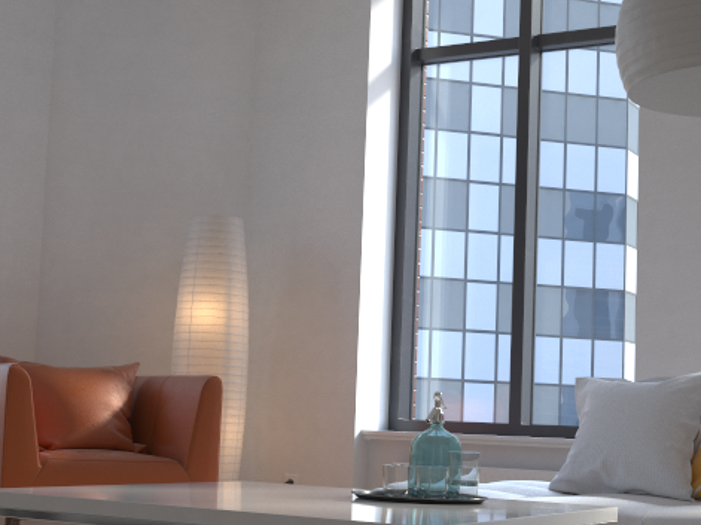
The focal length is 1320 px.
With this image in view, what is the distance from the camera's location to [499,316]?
20.8 feet

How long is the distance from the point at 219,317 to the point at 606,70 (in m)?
2.14

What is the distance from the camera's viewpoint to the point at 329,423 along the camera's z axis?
6.17 metres

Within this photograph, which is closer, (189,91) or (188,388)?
(188,388)

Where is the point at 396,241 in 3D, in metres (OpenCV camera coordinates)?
(0.22, -0.10, 6.51)

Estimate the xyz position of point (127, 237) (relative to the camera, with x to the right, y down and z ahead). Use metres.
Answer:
(-1.08, -0.12, 6.35)

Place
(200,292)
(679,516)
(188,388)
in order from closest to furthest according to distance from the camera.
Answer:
1. (679,516)
2. (188,388)
3. (200,292)

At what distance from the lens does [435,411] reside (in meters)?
3.25

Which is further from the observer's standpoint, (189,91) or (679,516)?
(189,91)

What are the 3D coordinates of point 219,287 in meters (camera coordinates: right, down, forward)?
(-0.59, 0.11, 5.93)

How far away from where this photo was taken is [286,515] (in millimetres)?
2444

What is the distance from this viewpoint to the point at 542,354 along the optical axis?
6214 mm

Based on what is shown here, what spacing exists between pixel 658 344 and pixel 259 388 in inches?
76.4

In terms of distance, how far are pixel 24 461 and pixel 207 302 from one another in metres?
1.37

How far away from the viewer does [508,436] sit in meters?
5.81

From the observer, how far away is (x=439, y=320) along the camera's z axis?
6483mm

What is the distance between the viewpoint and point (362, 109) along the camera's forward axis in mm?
6302

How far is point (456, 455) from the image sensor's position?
3131 millimetres

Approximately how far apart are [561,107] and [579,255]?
71 centimetres

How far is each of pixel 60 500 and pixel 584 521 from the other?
46.7 inches

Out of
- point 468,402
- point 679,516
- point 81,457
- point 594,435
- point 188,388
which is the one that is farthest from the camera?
point 468,402

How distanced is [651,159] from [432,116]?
1369 mm
